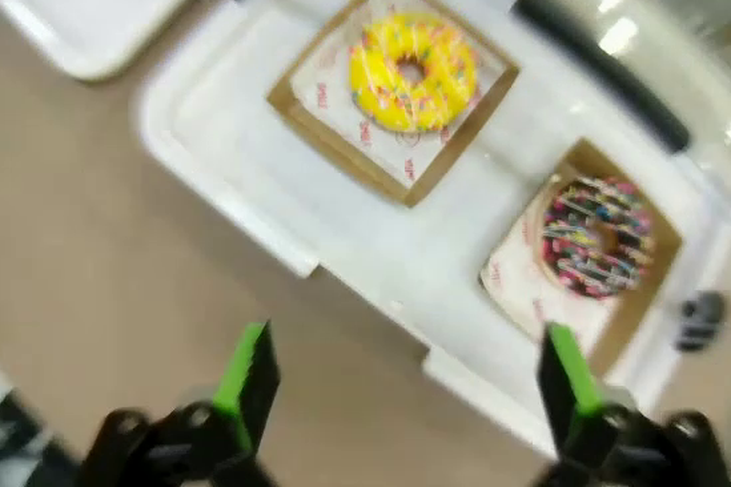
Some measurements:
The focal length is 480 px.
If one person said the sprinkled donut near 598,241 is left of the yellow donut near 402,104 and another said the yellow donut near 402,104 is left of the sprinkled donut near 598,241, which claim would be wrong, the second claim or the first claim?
the first claim
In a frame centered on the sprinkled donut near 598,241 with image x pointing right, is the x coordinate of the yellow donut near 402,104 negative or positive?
negative
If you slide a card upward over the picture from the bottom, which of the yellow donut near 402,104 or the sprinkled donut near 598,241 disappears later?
the yellow donut
